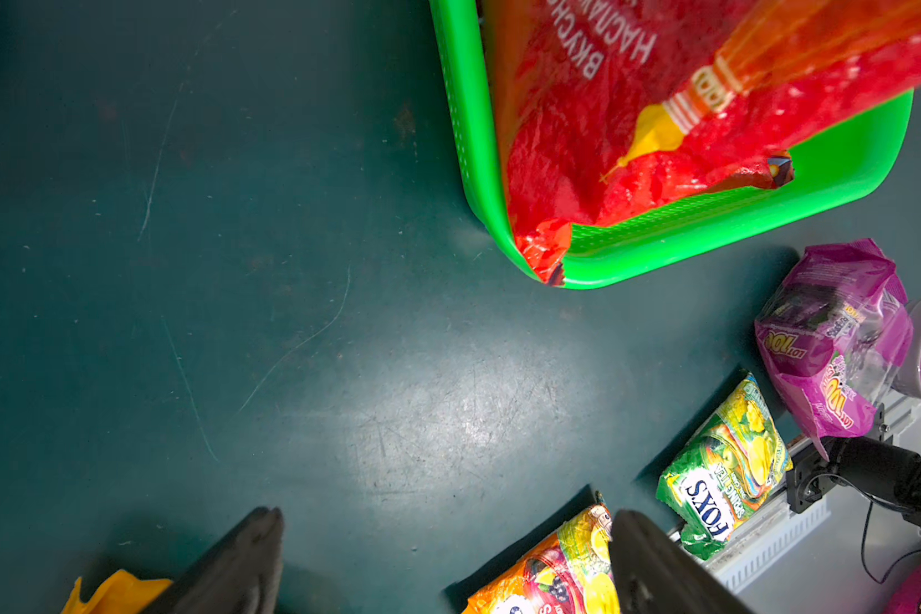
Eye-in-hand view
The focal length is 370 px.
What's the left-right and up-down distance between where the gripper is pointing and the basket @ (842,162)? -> 0.312 m right, then 0.062 m up
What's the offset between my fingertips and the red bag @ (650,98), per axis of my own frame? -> 0.069 m right, then 0.095 m up, then 0.084 m forward
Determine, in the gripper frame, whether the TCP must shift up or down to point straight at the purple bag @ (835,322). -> down
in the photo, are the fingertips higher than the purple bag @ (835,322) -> no
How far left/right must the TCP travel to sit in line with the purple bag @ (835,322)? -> 0.363 m right
